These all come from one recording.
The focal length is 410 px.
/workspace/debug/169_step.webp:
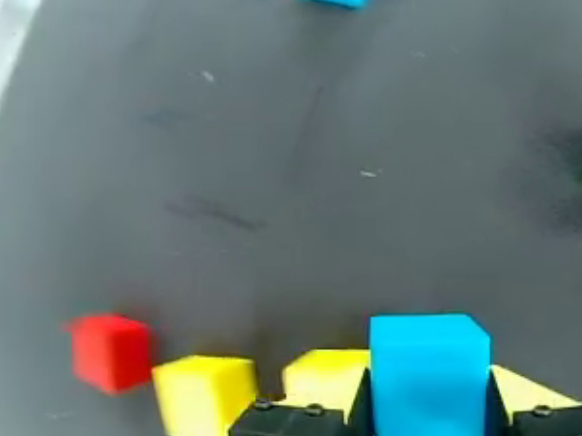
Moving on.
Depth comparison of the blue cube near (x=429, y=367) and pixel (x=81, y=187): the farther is pixel (x=81, y=187).
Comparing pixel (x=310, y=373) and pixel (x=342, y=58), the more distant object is pixel (x=342, y=58).
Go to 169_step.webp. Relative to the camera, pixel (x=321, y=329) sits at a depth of 15.4 centimetres.
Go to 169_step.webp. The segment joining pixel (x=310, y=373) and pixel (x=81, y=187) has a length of 18.1 centimetres.
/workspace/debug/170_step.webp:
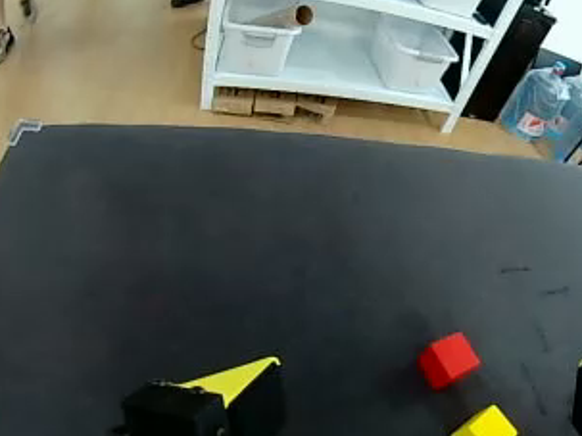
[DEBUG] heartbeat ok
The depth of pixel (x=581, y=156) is 163.5 centimetres.
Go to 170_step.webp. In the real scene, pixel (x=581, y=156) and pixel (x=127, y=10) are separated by 267.5 centimetres, point to point.
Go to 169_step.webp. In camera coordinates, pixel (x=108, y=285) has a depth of 20.7 centimetres.
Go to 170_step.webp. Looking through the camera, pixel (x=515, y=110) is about 182.4 centimetres away.
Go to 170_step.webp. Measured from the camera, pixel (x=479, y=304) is 32.7 centimetres away.
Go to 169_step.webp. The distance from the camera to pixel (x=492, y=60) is 13.3 centimetres.
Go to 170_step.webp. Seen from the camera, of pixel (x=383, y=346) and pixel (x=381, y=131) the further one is pixel (x=381, y=131).
